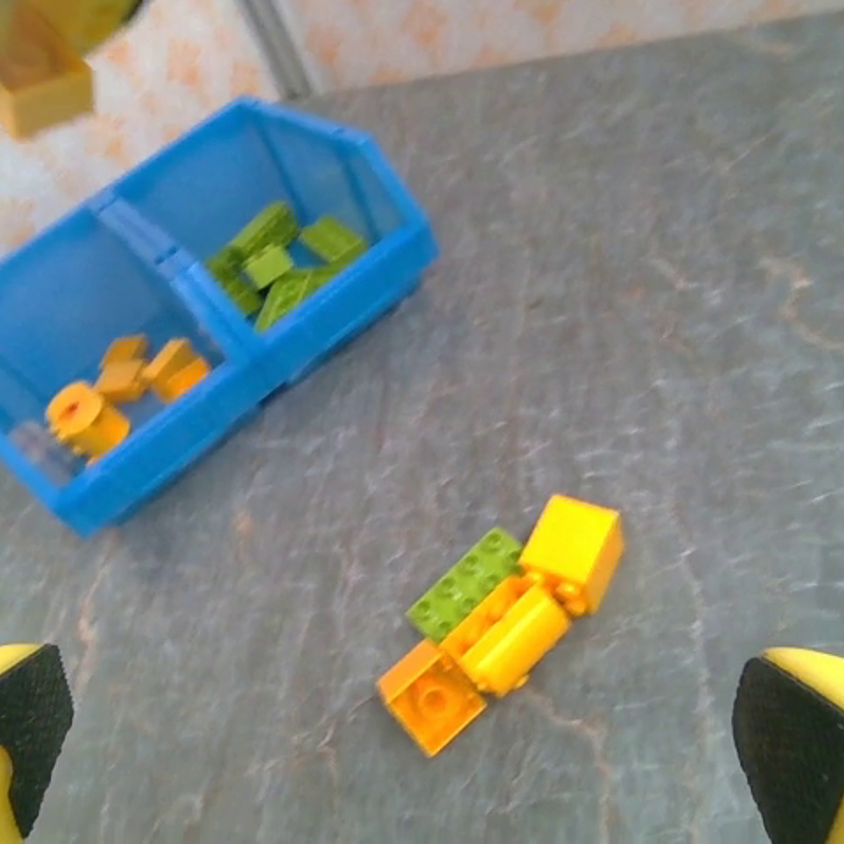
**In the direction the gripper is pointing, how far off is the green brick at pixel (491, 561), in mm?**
Around 208 mm

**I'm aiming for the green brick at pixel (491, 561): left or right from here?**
Right

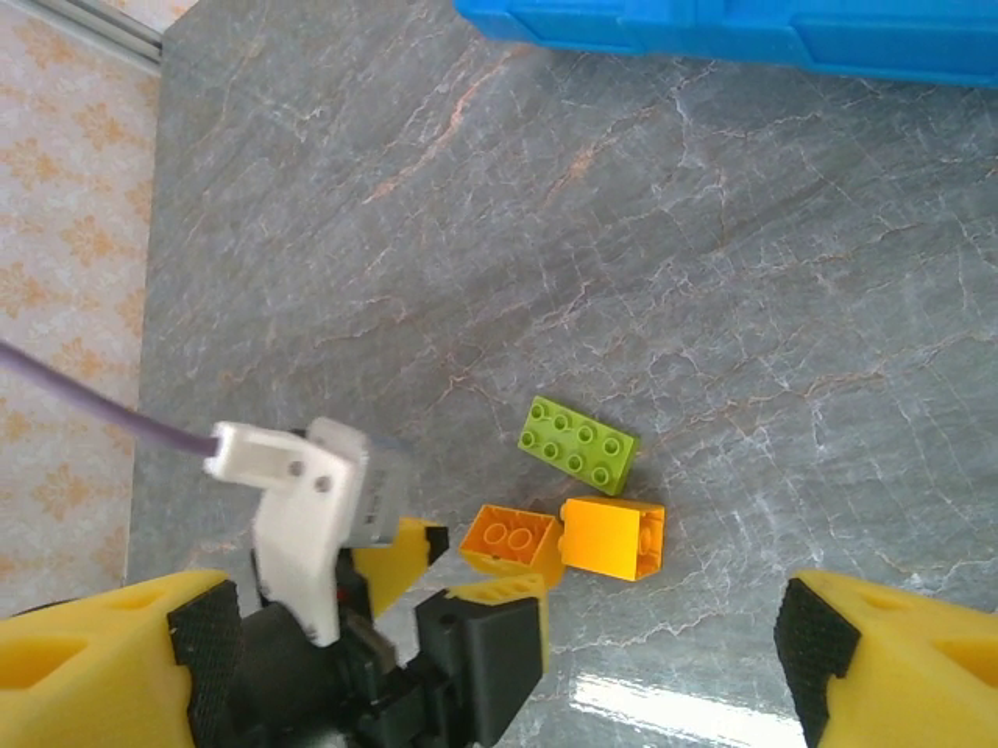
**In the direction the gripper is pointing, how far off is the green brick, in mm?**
Around 205 mm

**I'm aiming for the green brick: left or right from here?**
Right

